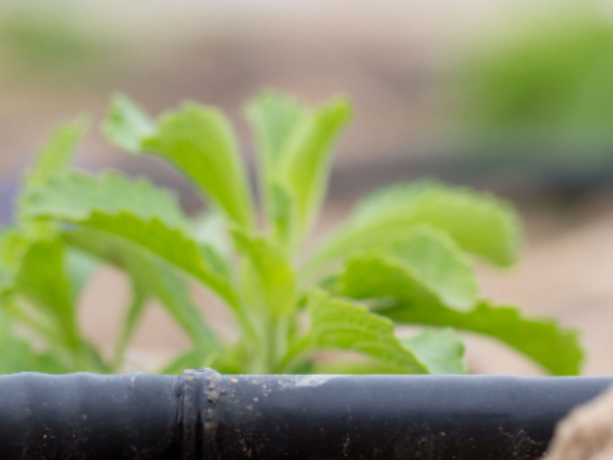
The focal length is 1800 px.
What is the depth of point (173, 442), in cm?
29.0
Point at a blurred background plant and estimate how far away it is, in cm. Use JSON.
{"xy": [222, 261], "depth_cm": 35.2}
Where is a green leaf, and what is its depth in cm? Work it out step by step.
Position in the image: (476, 320)
Edges: (341, 274), (585, 357)
Size in pixels = √((585 − 341)² + (357 − 274)²) = 258 px
Real size ≈ 4.9 cm
Distance from the camera = focal length × real size / size in pixels = 1800 × 4.9 / 258 = 34.2 cm
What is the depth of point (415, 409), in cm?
29.2
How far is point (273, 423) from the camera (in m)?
0.291
